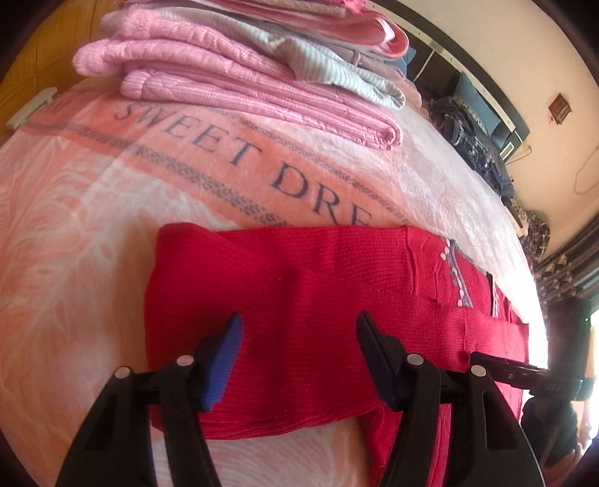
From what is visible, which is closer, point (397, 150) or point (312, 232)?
point (312, 232)

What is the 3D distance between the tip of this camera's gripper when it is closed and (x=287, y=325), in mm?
11

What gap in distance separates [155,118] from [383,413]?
0.341m

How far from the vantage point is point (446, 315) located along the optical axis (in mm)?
208

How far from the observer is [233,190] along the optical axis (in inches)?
6.95

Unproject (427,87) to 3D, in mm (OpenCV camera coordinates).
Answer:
(792, -1032, 965)

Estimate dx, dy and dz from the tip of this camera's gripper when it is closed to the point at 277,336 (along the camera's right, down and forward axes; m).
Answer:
(-0.012, 0.013, -0.001)

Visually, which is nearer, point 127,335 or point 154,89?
point 127,335

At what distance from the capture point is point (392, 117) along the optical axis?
276 mm

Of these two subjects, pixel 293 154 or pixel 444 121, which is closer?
pixel 293 154

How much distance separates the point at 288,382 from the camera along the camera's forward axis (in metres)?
0.119

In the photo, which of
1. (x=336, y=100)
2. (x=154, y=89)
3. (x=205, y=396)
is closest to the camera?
(x=205, y=396)

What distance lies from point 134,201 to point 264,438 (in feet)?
0.594

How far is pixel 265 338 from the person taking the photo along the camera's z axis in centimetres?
12.7

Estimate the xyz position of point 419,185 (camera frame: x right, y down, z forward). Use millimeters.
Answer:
(208, -120, 345)

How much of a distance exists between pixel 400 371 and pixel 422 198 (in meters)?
0.329

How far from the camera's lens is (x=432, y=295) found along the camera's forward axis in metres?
0.215

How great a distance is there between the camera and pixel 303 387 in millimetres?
120

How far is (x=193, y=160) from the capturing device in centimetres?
17.3

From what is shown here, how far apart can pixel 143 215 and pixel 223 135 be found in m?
0.119

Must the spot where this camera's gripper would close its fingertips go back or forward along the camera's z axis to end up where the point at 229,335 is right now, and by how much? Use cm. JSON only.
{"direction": "back", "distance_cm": 3.8}

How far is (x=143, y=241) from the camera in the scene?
0.416 feet

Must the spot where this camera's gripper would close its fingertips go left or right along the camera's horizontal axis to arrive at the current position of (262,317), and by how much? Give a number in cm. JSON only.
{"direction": "left", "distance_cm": 2.1}

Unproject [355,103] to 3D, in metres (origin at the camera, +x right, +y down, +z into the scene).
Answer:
(0.074, -0.195, 0.244)

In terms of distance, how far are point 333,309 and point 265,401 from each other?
7.6 cm

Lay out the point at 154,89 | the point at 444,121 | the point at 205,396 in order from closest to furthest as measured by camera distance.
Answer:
the point at 205,396
the point at 154,89
the point at 444,121

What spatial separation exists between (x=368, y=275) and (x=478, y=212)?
552 mm
